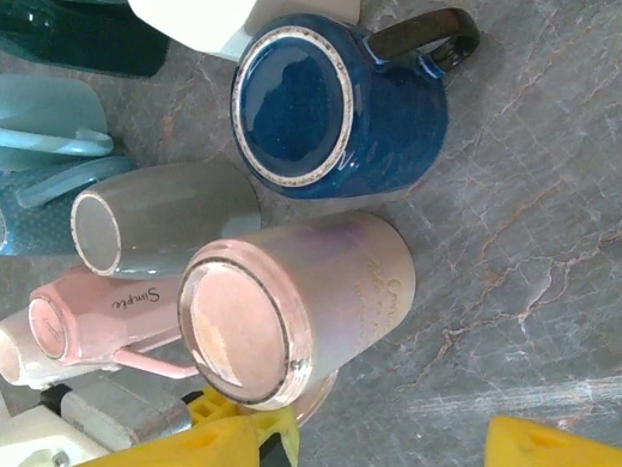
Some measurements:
**Question:** As the camera sees it, on which side, left or right, is the dark blue glazed mug at x=342, y=122 free to be touched without a sideways swipe also catching the grey mug at x=175, y=218?
**Answer:** right

**Question:** The arm nudges the dark blue glazed mug at x=342, y=122 directly toward the grey mug at x=175, y=218. In which image direction does the dark blue glazed mug at x=342, y=122 move, left or right?
**Answer:** left

**Question:** If this photo were converted to a disparity image with closer points shown lighter, which would be lighter, the dark blue glazed mug at x=342, y=122 or the grey mug at x=175, y=218?
**Answer:** the dark blue glazed mug

**Question:** After mirroring the image top-to-bottom, which would appear higher, the grey mug at x=175, y=218 or the dark blue glazed mug at x=342, y=122?
**Answer:** the grey mug

**Question:** In a nearest-first ordering of the dark blue glazed mug at x=342, y=122 and the grey mug at x=175, y=218 by distance from the camera, would placing the grey mug at x=175, y=218 first be correct or wrong?
**Answer:** wrong

